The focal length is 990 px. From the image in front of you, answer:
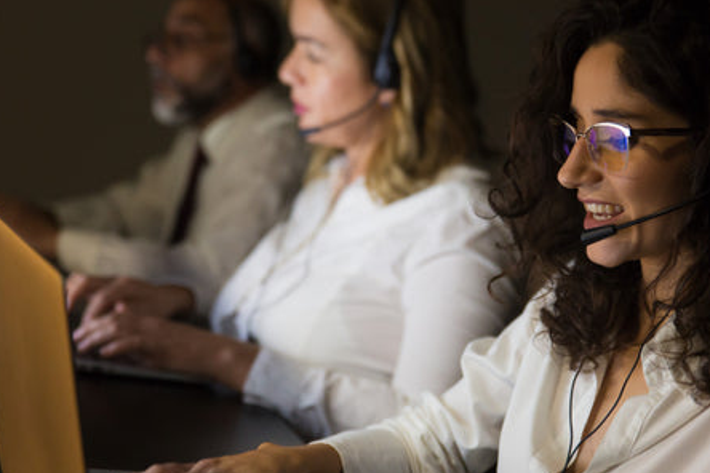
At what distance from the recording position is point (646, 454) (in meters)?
1.00

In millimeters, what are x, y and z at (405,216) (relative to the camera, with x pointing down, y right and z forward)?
(-34, 85, 1656)

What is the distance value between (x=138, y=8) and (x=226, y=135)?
979 millimetres

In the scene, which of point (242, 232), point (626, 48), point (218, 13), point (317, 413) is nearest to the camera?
point (626, 48)

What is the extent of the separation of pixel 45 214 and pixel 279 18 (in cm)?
94

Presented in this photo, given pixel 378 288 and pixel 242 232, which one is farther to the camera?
pixel 242 232

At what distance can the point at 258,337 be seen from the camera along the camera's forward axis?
179cm

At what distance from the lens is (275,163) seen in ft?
7.92

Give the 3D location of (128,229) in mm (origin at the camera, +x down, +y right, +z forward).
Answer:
(-22, -681, 2998)

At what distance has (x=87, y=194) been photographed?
11.5 feet

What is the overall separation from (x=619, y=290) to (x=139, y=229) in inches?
81.1

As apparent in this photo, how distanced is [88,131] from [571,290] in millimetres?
2603

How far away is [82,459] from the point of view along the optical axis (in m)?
0.71

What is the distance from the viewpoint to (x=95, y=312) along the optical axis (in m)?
1.71

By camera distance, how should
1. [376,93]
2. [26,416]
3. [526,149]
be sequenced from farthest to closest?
1. [376,93]
2. [526,149]
3. [26,416]

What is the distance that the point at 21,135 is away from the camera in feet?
11.3

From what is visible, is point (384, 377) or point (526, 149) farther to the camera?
point (384, 377)

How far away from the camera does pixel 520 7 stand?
2.90 m

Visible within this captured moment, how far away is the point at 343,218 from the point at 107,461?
74 centimetres

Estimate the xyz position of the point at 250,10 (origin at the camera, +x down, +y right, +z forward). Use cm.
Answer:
(-65, -30, 283)

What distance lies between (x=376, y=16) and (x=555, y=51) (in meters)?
0.63

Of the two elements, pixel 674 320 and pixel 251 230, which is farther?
pixel 251 230

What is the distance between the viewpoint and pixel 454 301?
1464 mm
